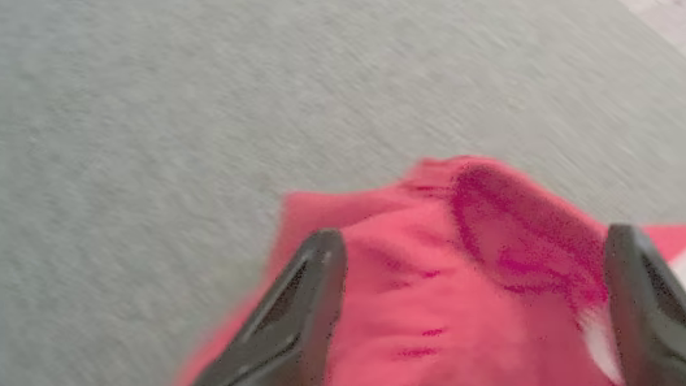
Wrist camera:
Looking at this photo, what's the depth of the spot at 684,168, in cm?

25.7

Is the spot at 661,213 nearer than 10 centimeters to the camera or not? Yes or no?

No.

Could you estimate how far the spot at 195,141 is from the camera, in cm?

22.7

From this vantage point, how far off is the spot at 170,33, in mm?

258

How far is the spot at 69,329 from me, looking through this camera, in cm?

18.7

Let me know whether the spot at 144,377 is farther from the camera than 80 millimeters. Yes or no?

Yes.

